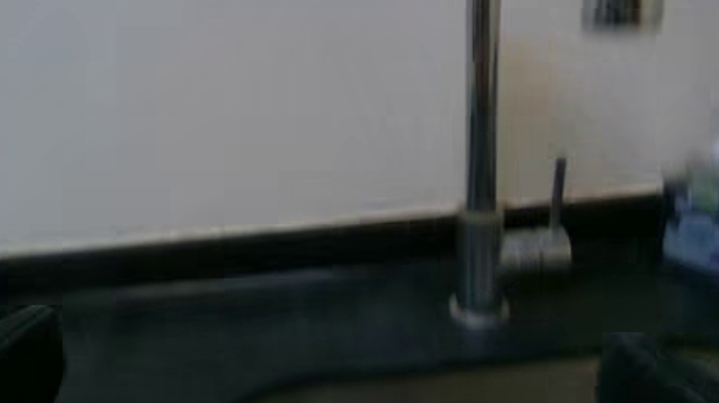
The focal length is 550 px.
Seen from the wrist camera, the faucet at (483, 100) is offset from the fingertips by 4 inches to the right.
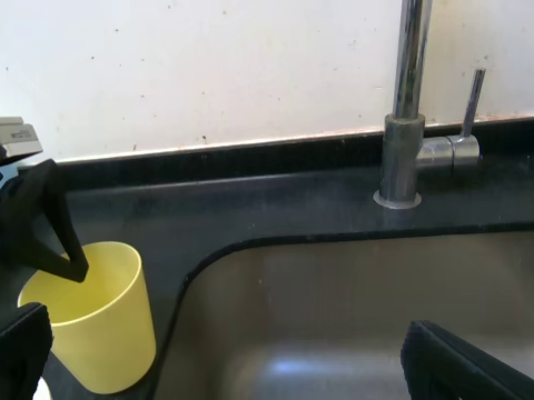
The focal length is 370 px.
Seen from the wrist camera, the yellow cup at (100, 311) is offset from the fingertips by 3 inches to the left.
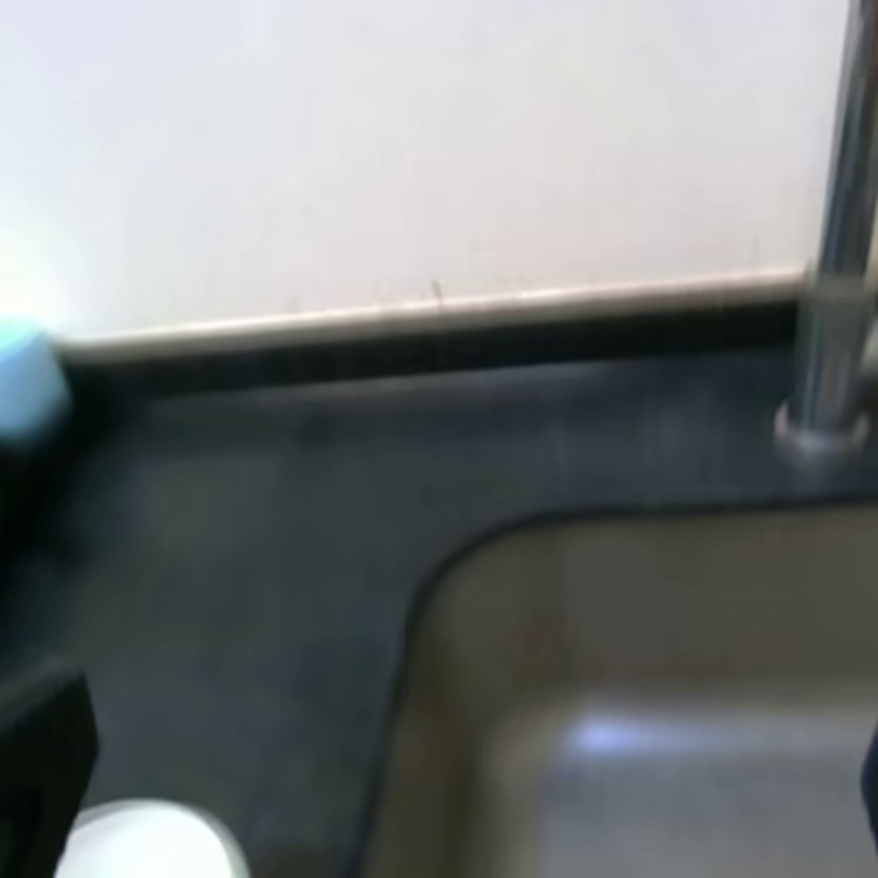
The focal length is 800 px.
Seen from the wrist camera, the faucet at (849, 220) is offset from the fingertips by 7 inches to the right.
